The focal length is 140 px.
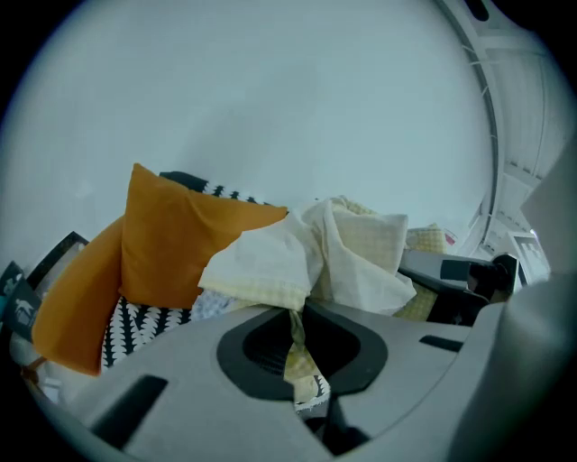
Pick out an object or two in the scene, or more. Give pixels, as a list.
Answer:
- garment [297,263]

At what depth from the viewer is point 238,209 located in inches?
15.55

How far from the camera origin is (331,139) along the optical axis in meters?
0.481

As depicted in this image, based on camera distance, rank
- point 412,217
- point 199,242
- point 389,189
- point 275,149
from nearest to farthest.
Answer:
point 199,242
point 275,149
point 389,189
point 412,217

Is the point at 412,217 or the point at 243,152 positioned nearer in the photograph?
the point at 243,152

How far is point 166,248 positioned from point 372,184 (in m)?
0.870

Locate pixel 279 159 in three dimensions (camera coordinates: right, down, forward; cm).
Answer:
(-4.8, -28.3, 50.0)

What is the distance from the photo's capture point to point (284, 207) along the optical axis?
0.522 m

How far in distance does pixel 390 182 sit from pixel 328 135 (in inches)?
17.55

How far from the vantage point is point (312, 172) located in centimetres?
55.3

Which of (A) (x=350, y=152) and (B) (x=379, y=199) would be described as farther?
(B) (x=379, y=199)

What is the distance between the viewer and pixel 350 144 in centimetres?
50.2

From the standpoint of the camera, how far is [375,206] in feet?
2.314

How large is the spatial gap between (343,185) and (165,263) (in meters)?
0.733

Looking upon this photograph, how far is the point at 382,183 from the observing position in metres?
0.629

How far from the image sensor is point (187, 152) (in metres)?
0.402

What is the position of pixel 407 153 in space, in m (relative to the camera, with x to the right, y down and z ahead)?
(0.621, -0.415, 0.541)

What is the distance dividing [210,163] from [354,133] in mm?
602
